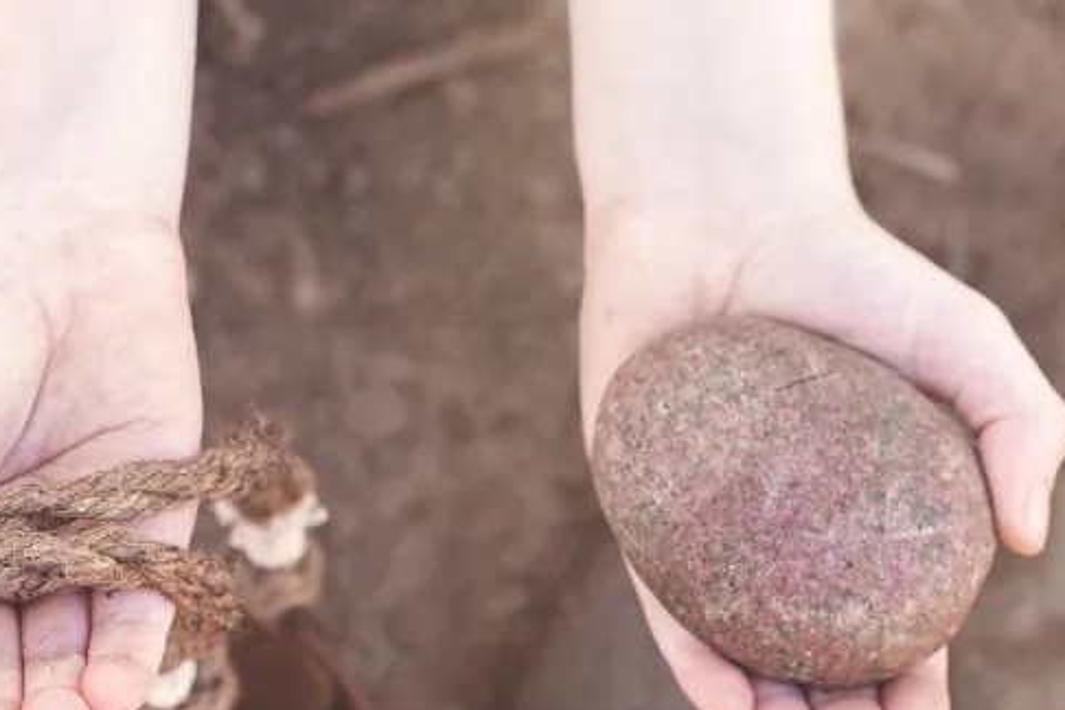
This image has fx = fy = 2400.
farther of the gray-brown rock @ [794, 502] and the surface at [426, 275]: surface at [426, 275]
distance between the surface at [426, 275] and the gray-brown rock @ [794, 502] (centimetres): 26.2
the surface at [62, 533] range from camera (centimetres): 53.1
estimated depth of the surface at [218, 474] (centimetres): 54.4
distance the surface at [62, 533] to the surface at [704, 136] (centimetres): 22.2
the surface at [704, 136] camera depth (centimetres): 65.0
